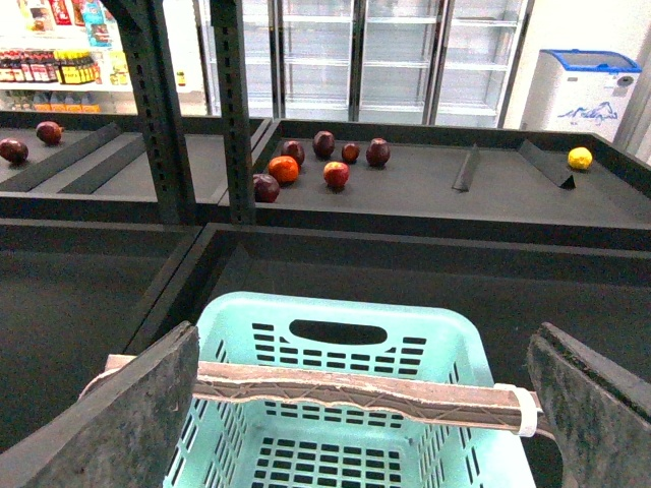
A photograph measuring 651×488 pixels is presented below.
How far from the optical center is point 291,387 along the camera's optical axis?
0.712 feet

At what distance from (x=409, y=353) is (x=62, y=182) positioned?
3.869ft

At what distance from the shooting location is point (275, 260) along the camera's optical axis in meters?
0.84

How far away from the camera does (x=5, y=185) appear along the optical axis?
3.541 feet

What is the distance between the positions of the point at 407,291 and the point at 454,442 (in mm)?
400

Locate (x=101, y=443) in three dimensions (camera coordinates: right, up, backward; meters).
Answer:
(-0.036, -0.031, -0.064)

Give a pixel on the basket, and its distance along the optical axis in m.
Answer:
(448, 325), 0.422 m

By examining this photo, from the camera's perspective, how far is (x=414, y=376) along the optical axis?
476 mm

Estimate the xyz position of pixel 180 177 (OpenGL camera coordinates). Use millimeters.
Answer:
(-295, 146, -826)

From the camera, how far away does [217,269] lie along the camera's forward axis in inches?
31.05

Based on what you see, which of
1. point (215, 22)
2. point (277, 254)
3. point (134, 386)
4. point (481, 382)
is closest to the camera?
point (134, 386)

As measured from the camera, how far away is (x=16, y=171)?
123.6 centimetres

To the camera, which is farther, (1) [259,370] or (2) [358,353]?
(2) [358,353]

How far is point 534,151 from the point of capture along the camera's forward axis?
1.41m

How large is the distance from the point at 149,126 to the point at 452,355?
2.138 feet

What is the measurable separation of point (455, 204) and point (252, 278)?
24.11 inches

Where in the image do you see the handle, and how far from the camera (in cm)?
(356, 391), 21.2 cm

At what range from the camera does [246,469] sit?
466 millimetres

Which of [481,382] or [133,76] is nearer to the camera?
[481,382]
